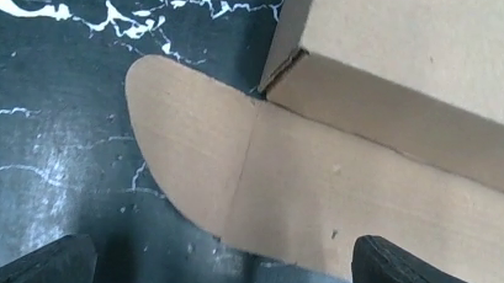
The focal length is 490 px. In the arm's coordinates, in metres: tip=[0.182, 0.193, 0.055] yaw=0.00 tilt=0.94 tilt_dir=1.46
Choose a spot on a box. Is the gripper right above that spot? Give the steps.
Box: at (459, 28)
Where the gripper would land: (205, 240)
Offset right in the picture: about 0.067 m
Offset up in the picture: about 0.064 m
Picture right, in the arm's axes = (cos(yaw), sin(yaw)) = (cos(0.00), sin(0.00)) = (1.000, 0.000)
Picture up, in the arm's axes = (-sin(yaw), cos(yaw)) = (0.000, 1.000)
Move = offset right * picture right + offset up * picture up = 0.067 * (1.000, 0.000) + 0.064 * (0.000, 1.000) = (0.067, 0.064) m
New position = tip + move = (0.182, 0.193) + (0.067, 0.064) = (0.249, 0.257) m
Distance to move = sqrt(0.067^2 + 0.064^2) = 0.093 m
Lined up (within 0.02 m)? 0.093 >= 0.02, so no
